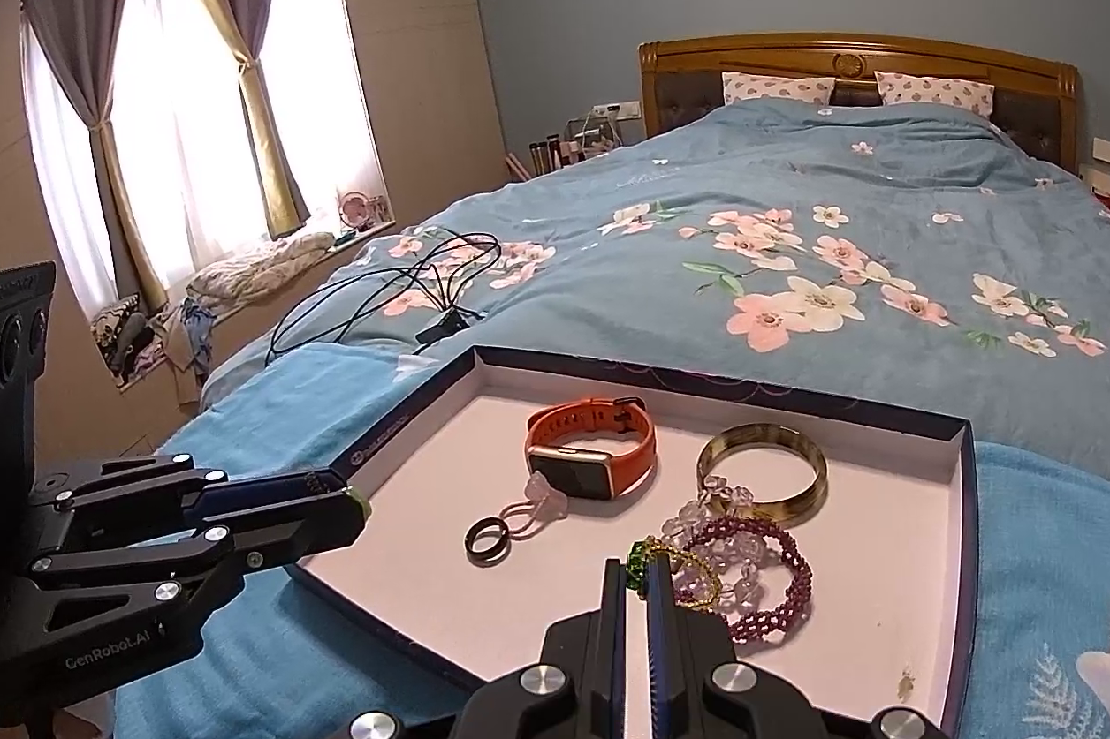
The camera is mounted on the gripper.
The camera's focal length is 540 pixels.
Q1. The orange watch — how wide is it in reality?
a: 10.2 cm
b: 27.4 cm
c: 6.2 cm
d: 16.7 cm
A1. c

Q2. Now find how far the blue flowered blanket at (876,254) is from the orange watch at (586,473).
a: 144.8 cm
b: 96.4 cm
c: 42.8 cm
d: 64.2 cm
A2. d

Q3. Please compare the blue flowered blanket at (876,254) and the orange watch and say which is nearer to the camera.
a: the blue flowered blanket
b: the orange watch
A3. b

